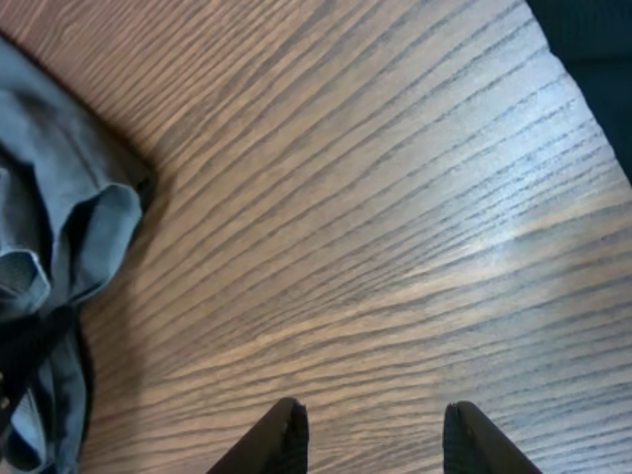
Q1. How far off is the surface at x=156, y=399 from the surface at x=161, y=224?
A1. Just about 11.6 cm.

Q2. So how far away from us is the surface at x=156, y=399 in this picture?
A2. I'd estimate 32.3 cm.

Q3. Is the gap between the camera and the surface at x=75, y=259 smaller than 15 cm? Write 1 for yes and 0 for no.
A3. 0

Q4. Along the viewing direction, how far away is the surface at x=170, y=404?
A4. Roughly 31.7 cm from the viewpoint.

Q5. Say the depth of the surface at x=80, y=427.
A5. About 35.3 cm.

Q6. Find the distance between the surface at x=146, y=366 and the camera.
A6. Close to 32.1 cm.

